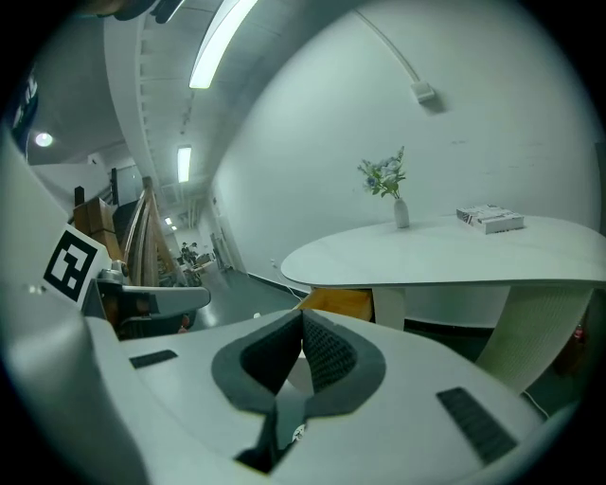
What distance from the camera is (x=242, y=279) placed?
107.12 inches

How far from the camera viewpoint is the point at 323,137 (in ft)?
2.63

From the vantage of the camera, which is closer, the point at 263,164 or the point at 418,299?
the point at 418,299

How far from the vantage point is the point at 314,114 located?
76.8cm

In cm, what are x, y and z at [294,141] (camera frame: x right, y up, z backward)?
(-6.3, 76.1, -96.7)

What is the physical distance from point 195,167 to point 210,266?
286.0 centimetres

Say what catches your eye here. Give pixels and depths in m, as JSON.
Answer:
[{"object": "drawer", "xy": [341, 304], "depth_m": 0.526}]

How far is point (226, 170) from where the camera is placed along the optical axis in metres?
1.98

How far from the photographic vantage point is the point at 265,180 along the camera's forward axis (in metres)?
1.37

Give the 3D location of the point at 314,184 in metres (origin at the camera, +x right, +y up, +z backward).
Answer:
(0.089, 0.405, -0.978)

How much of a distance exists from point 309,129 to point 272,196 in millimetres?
718

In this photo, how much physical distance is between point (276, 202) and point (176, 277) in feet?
6.70

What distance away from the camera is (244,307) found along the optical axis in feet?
5.74

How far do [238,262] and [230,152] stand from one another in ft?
7.33

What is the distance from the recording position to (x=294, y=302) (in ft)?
5.20

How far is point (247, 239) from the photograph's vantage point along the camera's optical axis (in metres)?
2.17

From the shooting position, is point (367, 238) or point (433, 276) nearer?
point (433, 276)

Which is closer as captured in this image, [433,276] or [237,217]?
[433,276]
